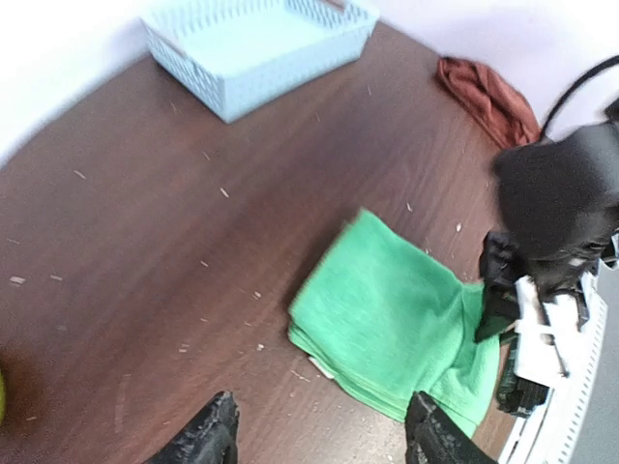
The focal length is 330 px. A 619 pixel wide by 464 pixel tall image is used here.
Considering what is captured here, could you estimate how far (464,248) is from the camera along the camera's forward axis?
1.181 ft

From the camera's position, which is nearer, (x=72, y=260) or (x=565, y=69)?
(x=72, y=260)

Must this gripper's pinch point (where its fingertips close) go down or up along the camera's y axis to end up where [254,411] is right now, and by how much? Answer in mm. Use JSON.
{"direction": "down", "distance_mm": 92}

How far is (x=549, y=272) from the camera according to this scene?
0.188 metres

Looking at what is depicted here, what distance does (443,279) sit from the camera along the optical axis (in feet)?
1.034

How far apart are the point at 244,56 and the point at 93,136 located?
0.239 meters

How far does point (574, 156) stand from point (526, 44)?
0.566 metres

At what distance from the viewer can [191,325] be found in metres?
0.269

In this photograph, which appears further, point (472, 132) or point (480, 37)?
point (480, 37)

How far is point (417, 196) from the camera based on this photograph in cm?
37.5

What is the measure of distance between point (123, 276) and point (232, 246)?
0.113 meters

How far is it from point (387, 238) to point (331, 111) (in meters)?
0.195

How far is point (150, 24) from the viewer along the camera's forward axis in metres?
0.308

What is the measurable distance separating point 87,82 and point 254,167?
1.041 feet

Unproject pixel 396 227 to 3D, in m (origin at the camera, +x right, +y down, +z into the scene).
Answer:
(0.086, -0.016, 0.352)

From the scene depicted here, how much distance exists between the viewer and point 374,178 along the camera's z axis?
373 millimetres

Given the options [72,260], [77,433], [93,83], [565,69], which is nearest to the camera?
[77,433]

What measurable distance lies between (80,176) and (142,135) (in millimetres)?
89

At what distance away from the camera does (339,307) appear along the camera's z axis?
11.38 inches

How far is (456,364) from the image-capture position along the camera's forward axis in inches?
11.16

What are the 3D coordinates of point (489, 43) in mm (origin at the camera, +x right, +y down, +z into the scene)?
(342, -395, 502)

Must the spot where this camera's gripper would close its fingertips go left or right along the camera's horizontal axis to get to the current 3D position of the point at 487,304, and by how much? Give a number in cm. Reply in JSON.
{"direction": "right", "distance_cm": 13.0}

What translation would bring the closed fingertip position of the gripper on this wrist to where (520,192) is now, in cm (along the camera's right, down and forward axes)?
(9.8, -7.7, 4.4)

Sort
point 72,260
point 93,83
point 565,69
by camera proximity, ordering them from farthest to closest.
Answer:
1. point 565,69
2. point 93,83
3. point 72,260

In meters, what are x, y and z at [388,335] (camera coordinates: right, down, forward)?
(0.065, 0.086, 0.286)

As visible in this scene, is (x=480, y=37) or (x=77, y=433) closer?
(x=77, y=433)

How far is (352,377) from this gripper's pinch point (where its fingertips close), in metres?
0.188
